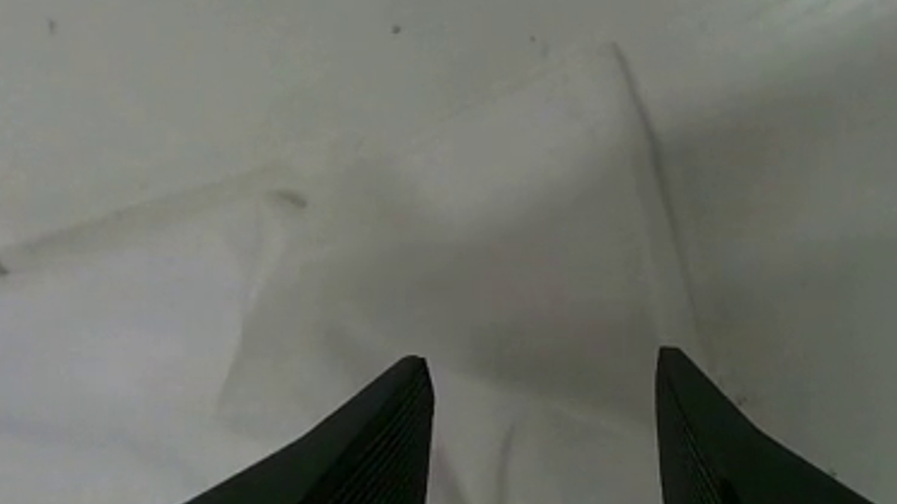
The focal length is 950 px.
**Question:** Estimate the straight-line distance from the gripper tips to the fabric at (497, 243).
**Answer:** 1.7 in

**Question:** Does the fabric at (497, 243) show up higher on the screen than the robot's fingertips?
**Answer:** yes

